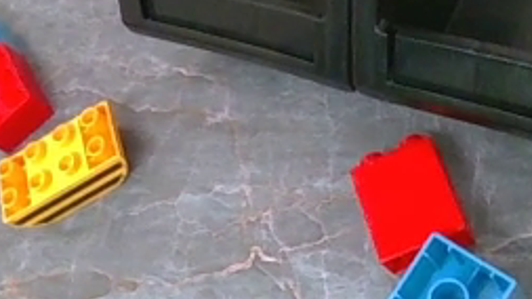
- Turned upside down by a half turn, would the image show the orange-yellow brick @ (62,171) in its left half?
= no
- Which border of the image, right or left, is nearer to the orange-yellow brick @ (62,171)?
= left
